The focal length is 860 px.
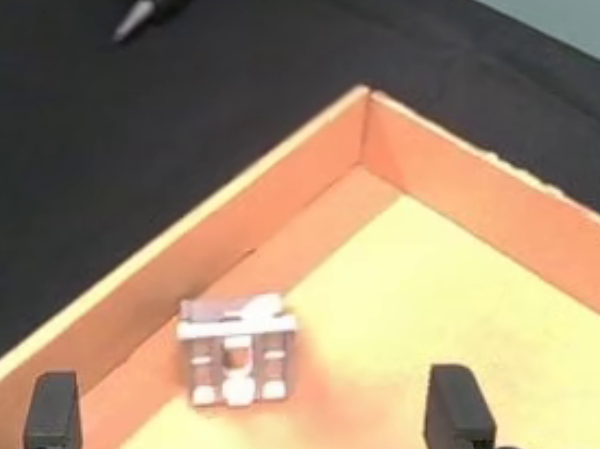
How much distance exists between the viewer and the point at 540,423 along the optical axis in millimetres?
299

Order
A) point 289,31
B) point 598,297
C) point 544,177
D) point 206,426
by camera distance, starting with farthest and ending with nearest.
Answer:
point 289,31, point 544,177, point 598,297, point 206,426

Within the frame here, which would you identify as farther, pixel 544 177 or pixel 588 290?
pixel 544 177

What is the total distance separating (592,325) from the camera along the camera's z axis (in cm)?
32.5

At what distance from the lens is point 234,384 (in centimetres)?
28.1

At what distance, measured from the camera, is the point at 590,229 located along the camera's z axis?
0.310 m

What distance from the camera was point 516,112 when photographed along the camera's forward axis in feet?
1.302

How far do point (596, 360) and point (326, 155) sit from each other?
4.64 inches

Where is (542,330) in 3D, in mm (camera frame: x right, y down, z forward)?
(84, 36, 322)

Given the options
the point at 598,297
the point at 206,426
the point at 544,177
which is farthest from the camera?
the point at 544,177

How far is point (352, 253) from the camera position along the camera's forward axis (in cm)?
33.6

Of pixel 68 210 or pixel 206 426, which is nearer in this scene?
pixel 206 426

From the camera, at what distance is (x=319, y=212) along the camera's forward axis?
347mm

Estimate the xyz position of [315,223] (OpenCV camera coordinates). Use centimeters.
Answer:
(0.5, -0.1, 34.4)

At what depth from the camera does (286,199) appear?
333 millimetres

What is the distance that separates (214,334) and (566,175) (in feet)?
0.607

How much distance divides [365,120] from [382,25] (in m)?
0.103

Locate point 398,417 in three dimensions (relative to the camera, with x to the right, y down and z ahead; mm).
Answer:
(31, 61, 295)

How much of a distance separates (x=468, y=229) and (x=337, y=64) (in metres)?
0.111

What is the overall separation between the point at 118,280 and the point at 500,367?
0.133 m

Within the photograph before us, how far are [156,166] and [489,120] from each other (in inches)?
5.90

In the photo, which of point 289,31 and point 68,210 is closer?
point 68,210

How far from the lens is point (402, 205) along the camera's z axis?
35.4 centimetres
